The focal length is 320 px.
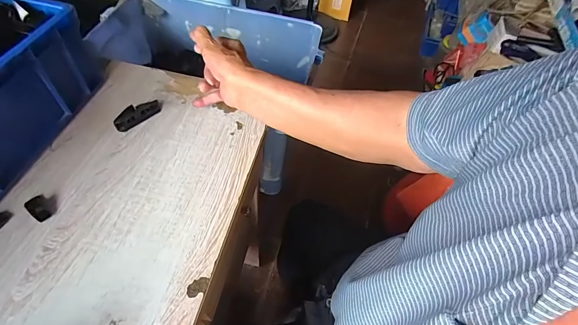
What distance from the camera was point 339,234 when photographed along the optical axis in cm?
82.8

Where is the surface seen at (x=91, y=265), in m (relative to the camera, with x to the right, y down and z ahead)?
(-0.231, 0.120, 0.365)

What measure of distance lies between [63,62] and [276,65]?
1.833ft

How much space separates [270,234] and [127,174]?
0.78 metres

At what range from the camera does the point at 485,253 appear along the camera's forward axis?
0.715 ft

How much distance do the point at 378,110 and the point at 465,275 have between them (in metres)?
0.21

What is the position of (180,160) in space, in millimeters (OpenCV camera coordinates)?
(-159, -2, 464)

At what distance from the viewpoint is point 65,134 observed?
478mm

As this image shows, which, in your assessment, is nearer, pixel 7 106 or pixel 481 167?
pixel 481 167

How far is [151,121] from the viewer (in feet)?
1.65

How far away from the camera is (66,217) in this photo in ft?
1.30

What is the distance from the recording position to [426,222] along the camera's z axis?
0.31 meters

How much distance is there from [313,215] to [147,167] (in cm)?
49.2

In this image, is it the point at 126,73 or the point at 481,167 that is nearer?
the point at 481,167

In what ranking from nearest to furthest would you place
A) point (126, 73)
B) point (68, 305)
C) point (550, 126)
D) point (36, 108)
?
point (550, 126)
point (68, 305)
point (36, 108)
point (126, 73)

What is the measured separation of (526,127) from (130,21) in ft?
2.89

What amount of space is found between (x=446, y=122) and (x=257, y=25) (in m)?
0.65

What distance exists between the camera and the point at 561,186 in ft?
0.67

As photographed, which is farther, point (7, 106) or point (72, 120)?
point (72, 120)

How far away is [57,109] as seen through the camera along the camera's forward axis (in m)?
0.47

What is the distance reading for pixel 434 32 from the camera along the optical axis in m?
1.95

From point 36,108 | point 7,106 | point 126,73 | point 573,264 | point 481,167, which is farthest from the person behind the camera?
point 126,73

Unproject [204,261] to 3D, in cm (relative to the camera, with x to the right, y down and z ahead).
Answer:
(-10.2, 11.9, 37.8)
